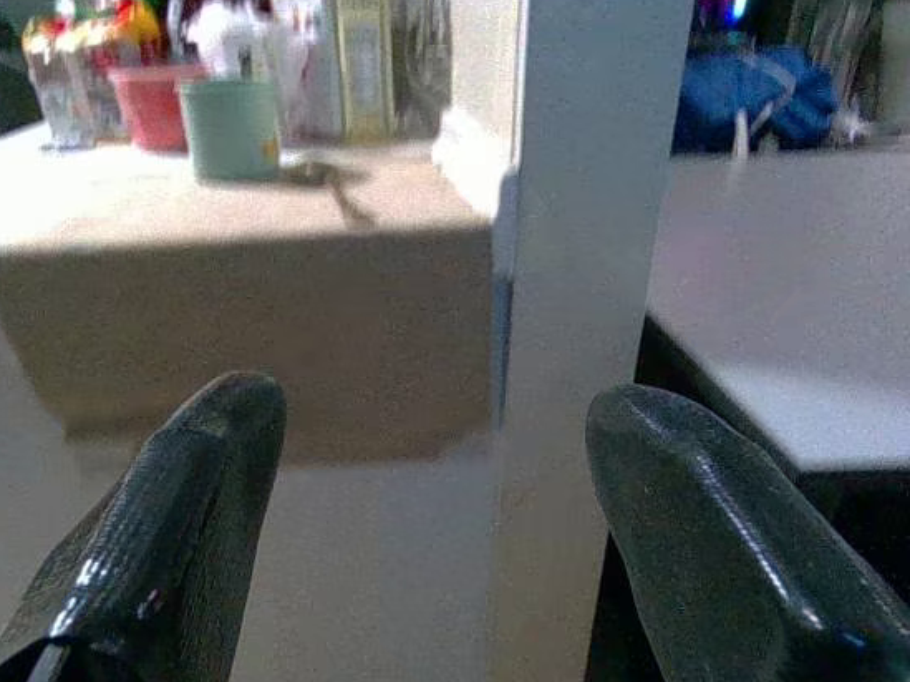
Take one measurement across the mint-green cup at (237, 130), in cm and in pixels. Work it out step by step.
Physical size ≈ 6.9 cm
Opposite edges: (186, 130), (275, 130)
Apparent size = 275 - 186 = 89 px
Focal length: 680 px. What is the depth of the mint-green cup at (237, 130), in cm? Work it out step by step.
Distance from the camera = focal length · physical size / apparent size = 680 · 6.9 / 89 = 52.7 cm
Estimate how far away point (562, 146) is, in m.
0.38
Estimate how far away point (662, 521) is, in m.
0.08
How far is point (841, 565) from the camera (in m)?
0.06
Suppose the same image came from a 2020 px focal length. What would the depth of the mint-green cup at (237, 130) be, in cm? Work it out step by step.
Distance from the camera = focal length · physical size / apparent size = 2020 · 6.9 / 89 = 156.6 cm
